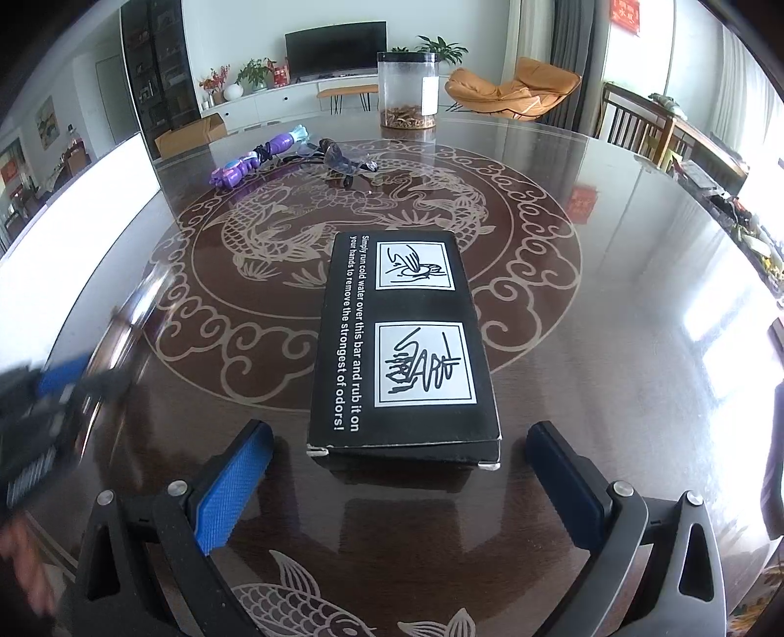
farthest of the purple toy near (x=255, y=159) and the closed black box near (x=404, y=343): The purple toy
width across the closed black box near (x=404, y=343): 6 centimeters
